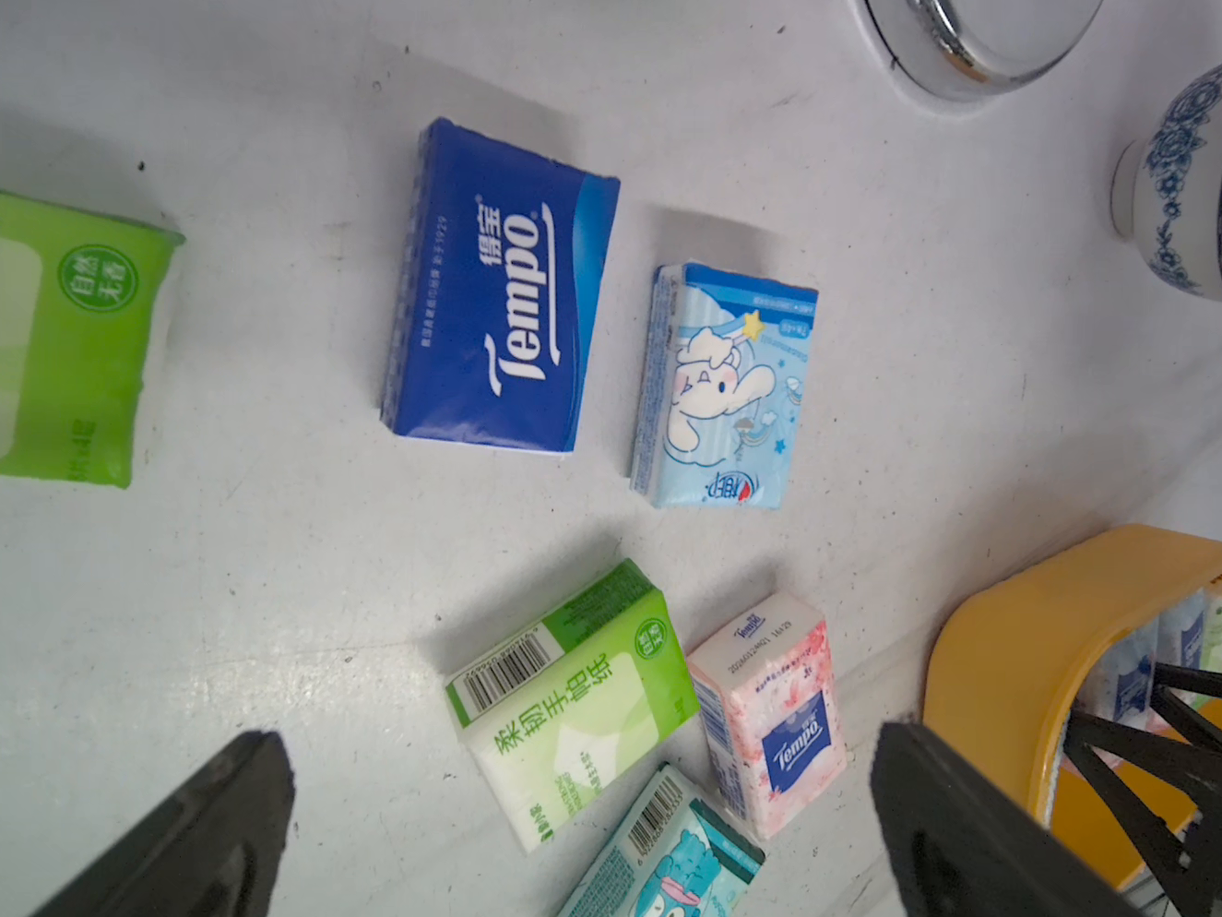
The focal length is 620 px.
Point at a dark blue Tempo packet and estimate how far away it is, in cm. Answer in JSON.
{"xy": [511, 222], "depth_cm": 15.6}
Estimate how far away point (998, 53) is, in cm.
23.4
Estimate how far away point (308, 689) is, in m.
0.183
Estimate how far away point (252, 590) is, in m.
0.170
